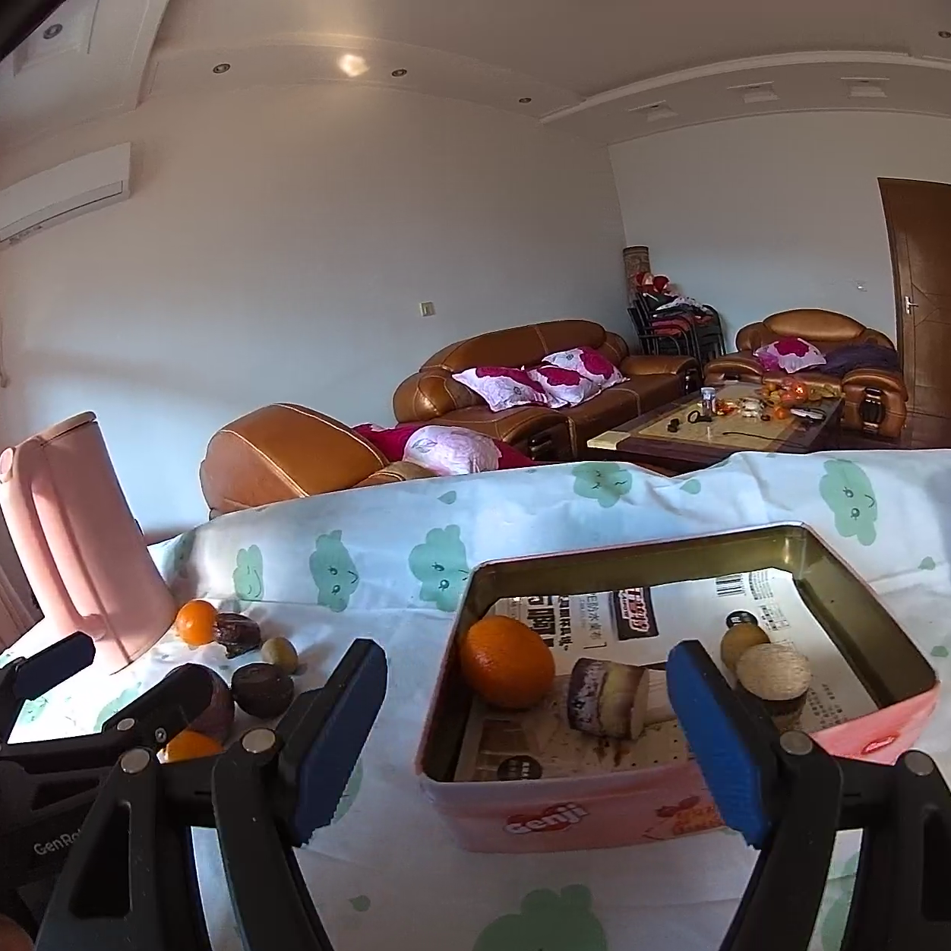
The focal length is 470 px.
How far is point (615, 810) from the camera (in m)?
0.131
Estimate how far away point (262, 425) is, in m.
1.227
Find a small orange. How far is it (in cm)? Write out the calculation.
Position in the image: (508, 666)
Edge pixels: (470, 627), (541, 698)
Apparent size = √((541 − 470)² + (698 − 627)²) = 100 px
Real size ≈ 4.6 cm
Distance = focal length × real size ÷ apparent size = 470 × 4.6 ÷ 100 = 21.6 cm
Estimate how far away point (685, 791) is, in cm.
12.7
